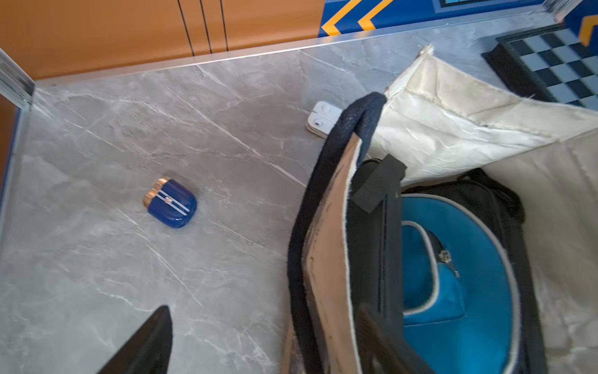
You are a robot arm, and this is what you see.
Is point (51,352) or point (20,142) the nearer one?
point (51,352)
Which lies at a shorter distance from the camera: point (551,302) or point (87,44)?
point (551,302)
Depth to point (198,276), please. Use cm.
34.8cm
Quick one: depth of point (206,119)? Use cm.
43.9cm
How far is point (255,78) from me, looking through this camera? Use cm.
48.5cm
